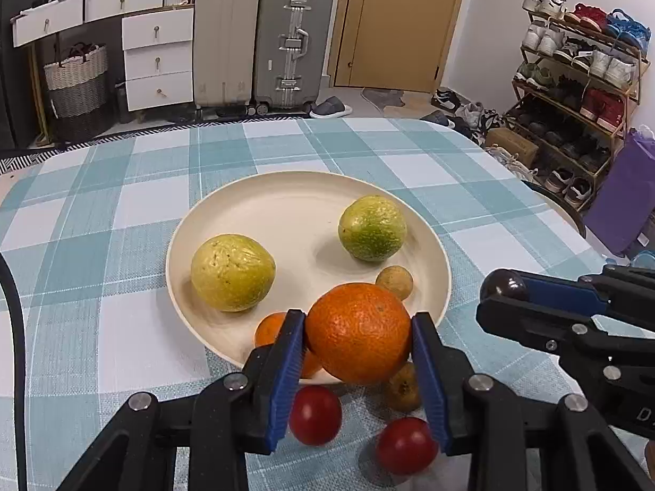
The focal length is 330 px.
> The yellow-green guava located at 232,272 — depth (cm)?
about 19.4 cm
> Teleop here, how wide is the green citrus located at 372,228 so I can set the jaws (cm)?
about 5.7 cm
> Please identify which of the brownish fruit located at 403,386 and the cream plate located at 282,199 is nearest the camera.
the brownish fruit
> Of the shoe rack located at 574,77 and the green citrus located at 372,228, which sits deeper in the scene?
the shoe rack
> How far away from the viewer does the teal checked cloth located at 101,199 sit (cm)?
about 28.6 cm
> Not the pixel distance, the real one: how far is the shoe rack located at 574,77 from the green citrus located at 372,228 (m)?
about 1.961 m
